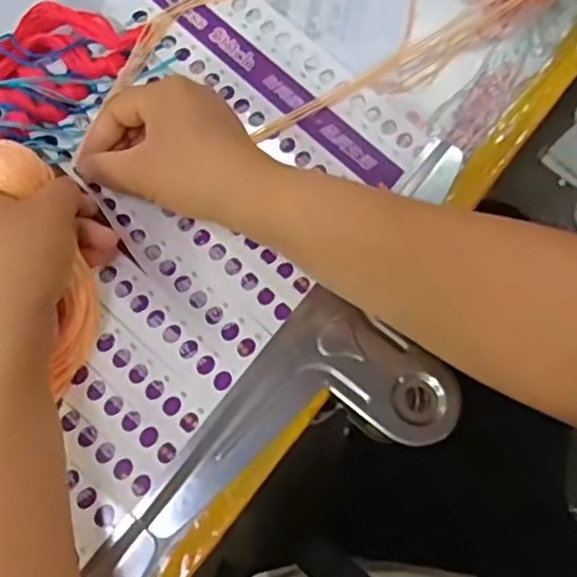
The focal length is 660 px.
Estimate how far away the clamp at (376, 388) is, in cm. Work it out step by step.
Opposite edges: (317, 338), (453, 429)
Actual size ≈ 9.5 cm
Size in the image = √((453 - 317)² + (429 - 338)²) = 164 px
Distance = focal length · actual size / size in the image = 660 · 9.5 / 164 = 38.2 cm
